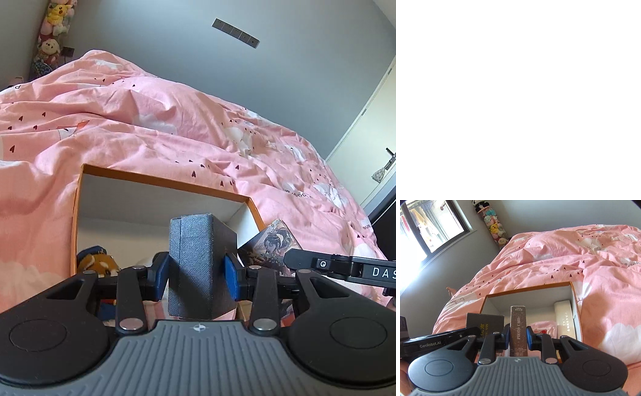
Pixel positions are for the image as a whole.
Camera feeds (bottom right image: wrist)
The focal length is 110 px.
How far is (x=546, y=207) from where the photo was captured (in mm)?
1304

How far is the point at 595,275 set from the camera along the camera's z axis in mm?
311

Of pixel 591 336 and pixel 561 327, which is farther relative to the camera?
pixel 561 327

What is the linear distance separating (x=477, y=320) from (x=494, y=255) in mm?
2073

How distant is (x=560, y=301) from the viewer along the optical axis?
37.6 cm

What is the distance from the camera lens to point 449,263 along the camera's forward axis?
1.27m

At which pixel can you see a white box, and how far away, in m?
[564,317], 0.331 m

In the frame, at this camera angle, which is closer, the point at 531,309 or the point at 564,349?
the point at 564,349

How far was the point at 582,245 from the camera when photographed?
20.18 inches

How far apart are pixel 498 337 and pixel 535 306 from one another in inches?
13.13

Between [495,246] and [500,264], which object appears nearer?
[500,264]

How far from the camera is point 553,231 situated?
1.969ft

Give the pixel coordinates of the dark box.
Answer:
(485, 325)

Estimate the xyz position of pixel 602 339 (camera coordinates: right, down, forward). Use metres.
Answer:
(0.192, 0.086, 0.196)

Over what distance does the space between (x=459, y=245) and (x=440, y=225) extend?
4.098 feet

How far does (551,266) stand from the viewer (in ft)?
1.65

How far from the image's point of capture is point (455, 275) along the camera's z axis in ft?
4.49

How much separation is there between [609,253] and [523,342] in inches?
24.50

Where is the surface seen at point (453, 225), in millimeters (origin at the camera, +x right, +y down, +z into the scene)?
(-1316, -1529, 1613)
